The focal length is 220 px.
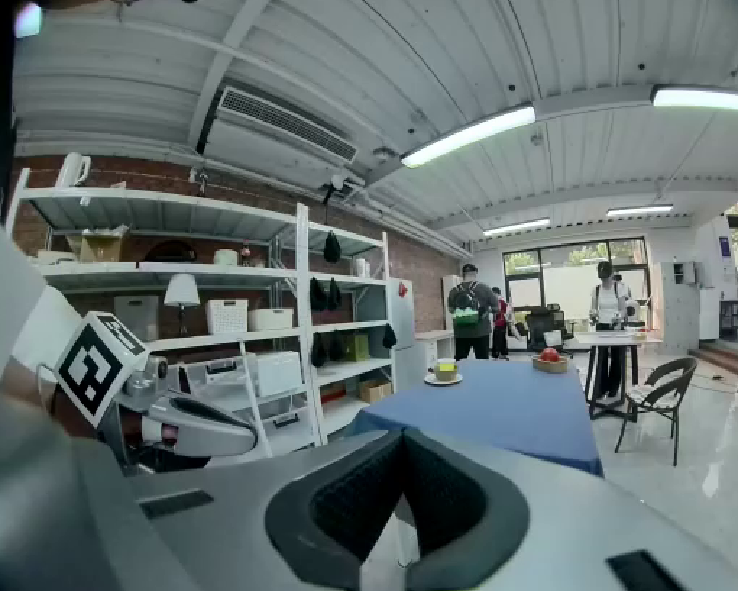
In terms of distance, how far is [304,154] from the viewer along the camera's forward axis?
189.5 centimetres

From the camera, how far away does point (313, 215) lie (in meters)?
2.584

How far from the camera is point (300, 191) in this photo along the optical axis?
7.699ft

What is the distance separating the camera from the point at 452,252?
4.763 meters

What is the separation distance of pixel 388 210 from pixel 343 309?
4.808ft

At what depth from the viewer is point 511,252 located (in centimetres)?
484.1

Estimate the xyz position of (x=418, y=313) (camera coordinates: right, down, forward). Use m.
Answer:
(0.909, 0.326, 3.905)

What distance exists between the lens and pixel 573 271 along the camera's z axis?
374.2 cm

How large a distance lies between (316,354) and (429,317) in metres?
2.970

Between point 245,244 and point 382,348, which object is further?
point 382,348

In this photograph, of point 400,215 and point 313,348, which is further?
point 400,215

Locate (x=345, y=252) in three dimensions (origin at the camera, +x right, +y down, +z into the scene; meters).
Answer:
(-0.290, -0.513, 2.646)

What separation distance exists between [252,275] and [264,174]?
51.57 inches

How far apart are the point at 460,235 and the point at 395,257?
2.152 meters

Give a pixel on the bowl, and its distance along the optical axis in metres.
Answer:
[552,359], 0.716 metres

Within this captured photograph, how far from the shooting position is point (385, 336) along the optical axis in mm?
2205

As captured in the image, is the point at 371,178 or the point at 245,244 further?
the point at 371,178

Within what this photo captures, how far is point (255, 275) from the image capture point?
58.89 inches
